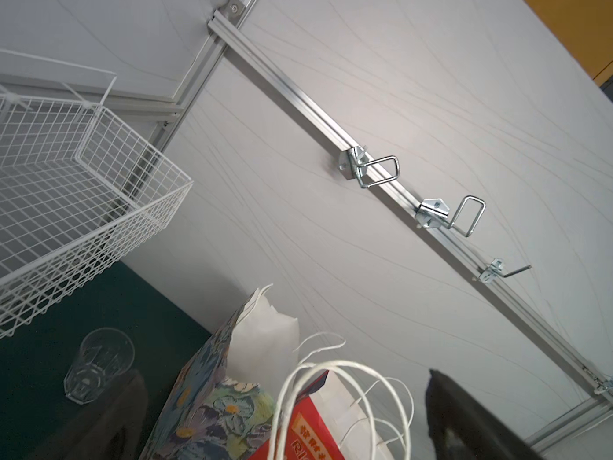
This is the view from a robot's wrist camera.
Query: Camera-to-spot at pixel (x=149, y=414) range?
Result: about 52.4 centimeters
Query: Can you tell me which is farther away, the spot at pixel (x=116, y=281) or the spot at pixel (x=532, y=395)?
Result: the spot at pixel (x=532, y=395)
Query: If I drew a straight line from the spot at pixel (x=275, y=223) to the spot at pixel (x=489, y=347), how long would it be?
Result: about 60.1 centimeters
